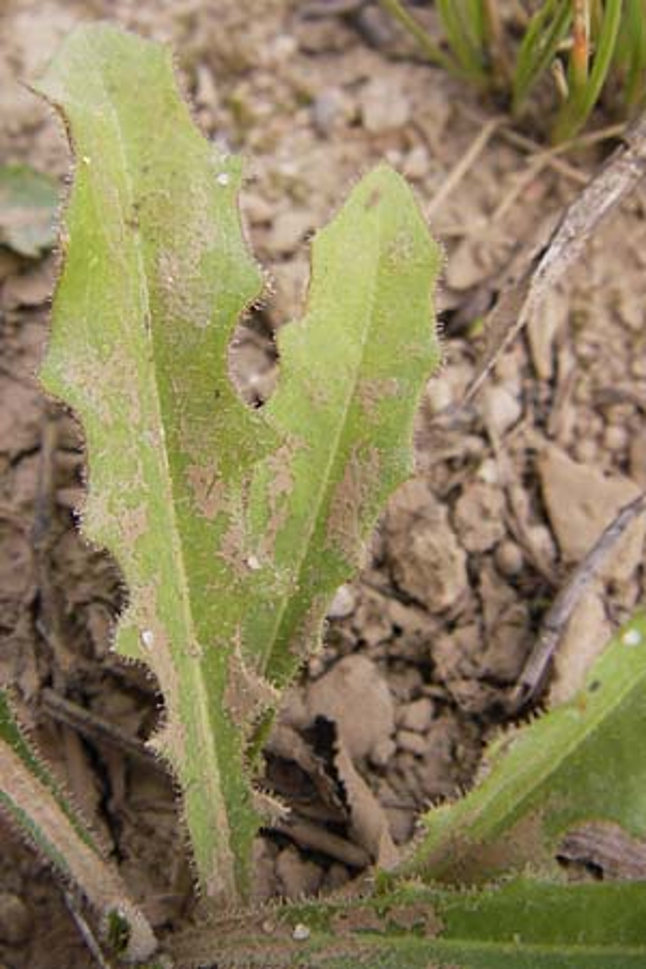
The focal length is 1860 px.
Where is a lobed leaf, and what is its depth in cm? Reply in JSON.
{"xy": [190, 433], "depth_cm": 17.0}
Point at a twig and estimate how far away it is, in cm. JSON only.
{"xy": [95, 726], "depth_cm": 18.2}
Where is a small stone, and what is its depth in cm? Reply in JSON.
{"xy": [425, 548], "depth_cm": 19.4}
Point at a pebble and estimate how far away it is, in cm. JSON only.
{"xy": [479, 517], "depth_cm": 19.9}
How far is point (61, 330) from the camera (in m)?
0.163
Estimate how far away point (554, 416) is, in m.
0.207
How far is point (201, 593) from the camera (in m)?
0.171
